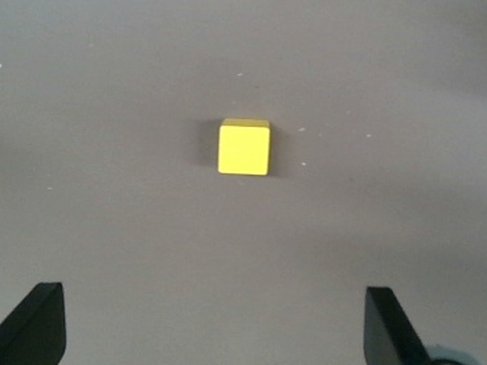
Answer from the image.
Query: How far to go forward till I'm level with the yellow block? Report lengths in cm. Roughly is fine. Write numbers in words.
Result: Thirty-five centimetres
